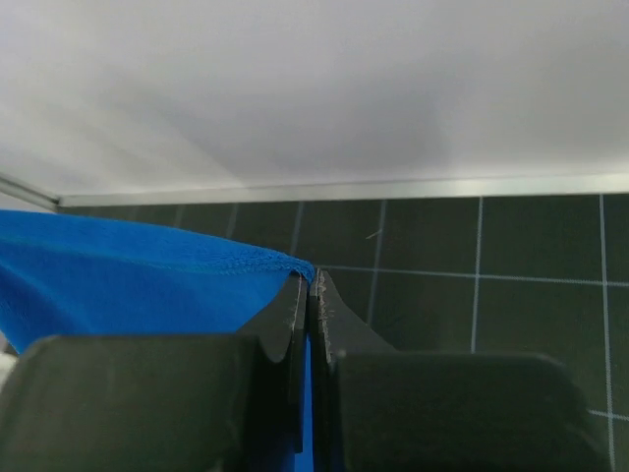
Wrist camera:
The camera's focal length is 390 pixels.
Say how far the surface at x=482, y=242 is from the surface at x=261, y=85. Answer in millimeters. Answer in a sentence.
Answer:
I'd say 260 millimetres.
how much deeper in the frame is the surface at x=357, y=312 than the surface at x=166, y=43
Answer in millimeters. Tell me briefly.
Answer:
Looks like 123 millimetres.
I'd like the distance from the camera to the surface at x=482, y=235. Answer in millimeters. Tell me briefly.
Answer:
Roughly 389 millimetres.
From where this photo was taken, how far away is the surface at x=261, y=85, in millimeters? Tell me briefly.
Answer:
Around 325 millimetres.
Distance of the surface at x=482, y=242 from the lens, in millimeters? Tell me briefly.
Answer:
Estimated at 387 millimetres.
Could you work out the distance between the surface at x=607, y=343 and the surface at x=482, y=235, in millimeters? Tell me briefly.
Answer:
Roughly 138 millimetres in a straight line.
